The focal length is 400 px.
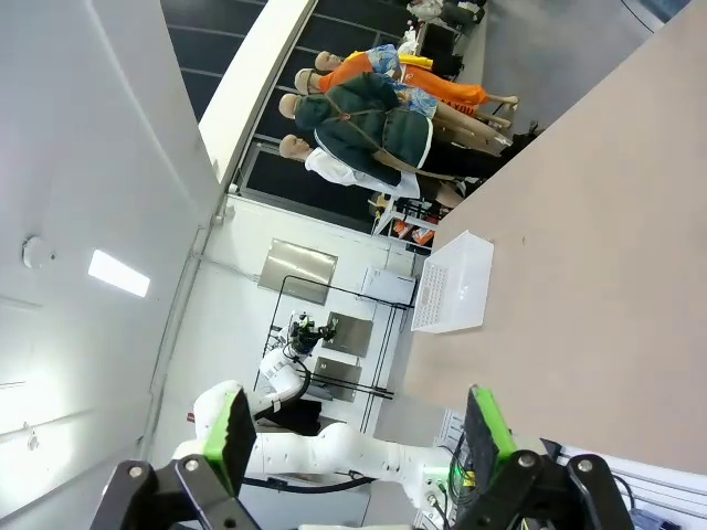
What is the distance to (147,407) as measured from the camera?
129.57 inches

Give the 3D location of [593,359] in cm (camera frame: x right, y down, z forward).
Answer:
(31.8, 10.6, 46.7)

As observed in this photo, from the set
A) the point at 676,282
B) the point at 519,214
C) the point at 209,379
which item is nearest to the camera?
the point at 676,282

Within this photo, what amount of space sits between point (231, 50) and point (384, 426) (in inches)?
177.73

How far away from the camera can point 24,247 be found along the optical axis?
52.43 inches

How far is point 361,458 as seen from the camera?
0.942 metres

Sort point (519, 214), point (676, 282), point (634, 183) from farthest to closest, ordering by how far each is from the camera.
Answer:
1. point (519, 214)
2. point (634, 183)
3. point (676, 282)

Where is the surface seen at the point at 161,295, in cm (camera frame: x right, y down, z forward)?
(-170.6, 13.3, 326.4)

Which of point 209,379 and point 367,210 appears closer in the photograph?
point 209,379

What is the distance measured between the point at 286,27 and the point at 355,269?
10.405 ft

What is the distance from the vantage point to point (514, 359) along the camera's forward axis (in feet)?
2.204

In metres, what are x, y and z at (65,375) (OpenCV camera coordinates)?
(-1.691, 0.558, 1.871)

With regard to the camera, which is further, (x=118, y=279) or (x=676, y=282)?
(x=118, y=279)

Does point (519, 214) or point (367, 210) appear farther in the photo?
point (367, 210)

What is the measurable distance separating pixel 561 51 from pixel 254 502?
4.675 meters

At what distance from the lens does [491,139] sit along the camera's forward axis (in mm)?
2494

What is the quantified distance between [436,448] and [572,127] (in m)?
0.891

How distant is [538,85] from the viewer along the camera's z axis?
2538 mm

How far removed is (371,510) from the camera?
3.469m

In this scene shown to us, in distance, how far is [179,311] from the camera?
3.720m

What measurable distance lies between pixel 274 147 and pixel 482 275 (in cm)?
405.7

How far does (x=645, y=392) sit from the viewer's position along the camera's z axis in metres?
0.359

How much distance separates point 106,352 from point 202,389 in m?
1.542
